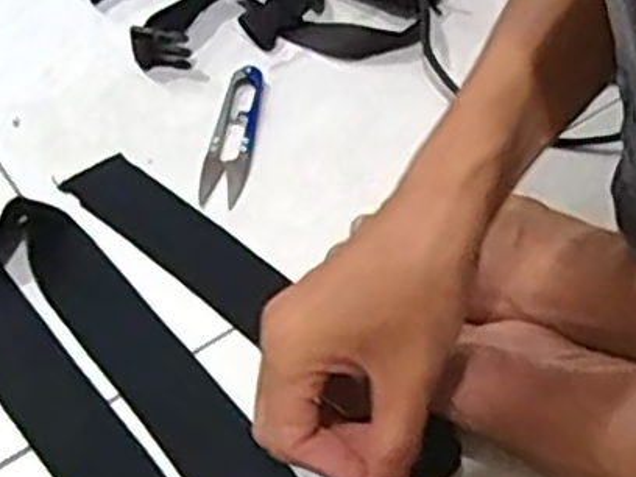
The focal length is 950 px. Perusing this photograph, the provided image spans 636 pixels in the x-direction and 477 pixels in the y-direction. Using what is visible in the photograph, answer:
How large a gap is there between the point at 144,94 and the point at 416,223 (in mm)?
331

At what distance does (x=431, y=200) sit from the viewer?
14.79 inches

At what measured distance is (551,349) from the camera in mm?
451

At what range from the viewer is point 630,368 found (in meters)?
0.446

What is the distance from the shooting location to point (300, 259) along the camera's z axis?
54.9 cm

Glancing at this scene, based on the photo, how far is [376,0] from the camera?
662 millimetres

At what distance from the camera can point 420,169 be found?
38.4 cm

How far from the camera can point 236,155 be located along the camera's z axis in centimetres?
60.3

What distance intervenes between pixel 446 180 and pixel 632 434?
0.445 ft

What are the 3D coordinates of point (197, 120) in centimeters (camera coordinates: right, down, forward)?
(-7.8, -7.7, 62.5)

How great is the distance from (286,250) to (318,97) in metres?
0.130

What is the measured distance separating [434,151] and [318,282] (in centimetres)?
7.1

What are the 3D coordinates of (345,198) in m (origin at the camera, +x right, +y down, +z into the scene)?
(0.017, -0.024, 0.574)

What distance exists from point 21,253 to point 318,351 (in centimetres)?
25.8

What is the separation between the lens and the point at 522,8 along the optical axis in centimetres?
41.2

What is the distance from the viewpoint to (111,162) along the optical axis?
1.998 feet

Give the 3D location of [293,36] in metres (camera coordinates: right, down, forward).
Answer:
(-0.016, -0.142, 0.669)
